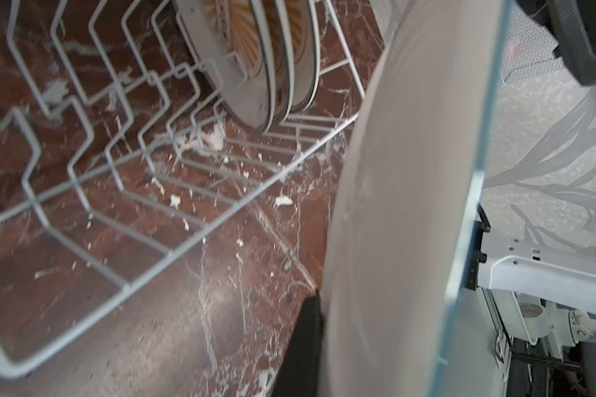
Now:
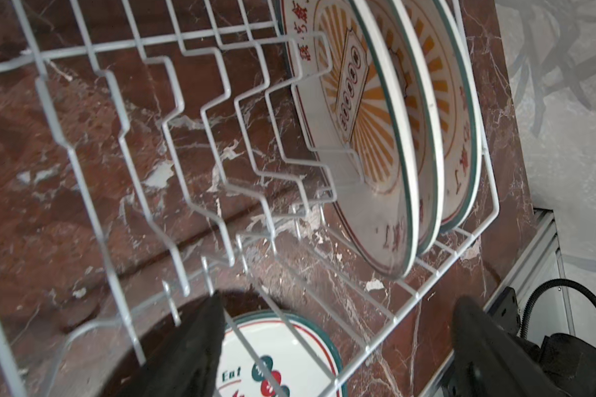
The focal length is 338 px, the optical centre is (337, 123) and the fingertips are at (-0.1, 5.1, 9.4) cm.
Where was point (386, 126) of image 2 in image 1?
[250, 17]
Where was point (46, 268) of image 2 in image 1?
out of view
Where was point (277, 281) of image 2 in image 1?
[187, 195]
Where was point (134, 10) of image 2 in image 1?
out of view
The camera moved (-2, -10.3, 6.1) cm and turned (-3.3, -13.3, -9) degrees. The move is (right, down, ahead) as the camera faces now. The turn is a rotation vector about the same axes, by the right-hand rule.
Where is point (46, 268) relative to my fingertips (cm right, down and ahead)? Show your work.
Same point in image 1: out of view, so can't triangulate
Depth: about 19.8 cm
Right of the camera: about -17.1 cm
Down from the camera: about 7.9 cm
From the fingertips = (right, down, depth) - fingertips = (-17.1, 7.9, 19.8) - (-0.1, 5.1, 9.4) = (-17.0, 2.8, 10.4) cm
Between the fingers? no
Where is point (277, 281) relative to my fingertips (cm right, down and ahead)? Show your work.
Same point in image 1: (187, 195)
Lens distortion: small
Corrected for the turn = (187, 195) rotated by (3.3, 13.3, 9) degrees = (267, 154)
Parallax in y = 154 - 281 = -127 px
Pixels from centre = 154 - 123 = 31 px
Depth = (focal length * move down - pixels from centre * move ahead) / parallax = (338 * (-10.3) - 31 * 6.1) / (-127) = (-3481.4 - 189.1) / (-127) = -3670.5 / (-127) = 28.9 cm
Right of the camera: about -5.2 cm
Down from the camera: about 12.6 cm
From the fingertips = (right, down, depth) - fingertips = (-5.2, 12.6, 28.9) - (-0.1, 5.1, 9.4) = (-5.1, 7.5, 19.5) cm
Between the fingers? no
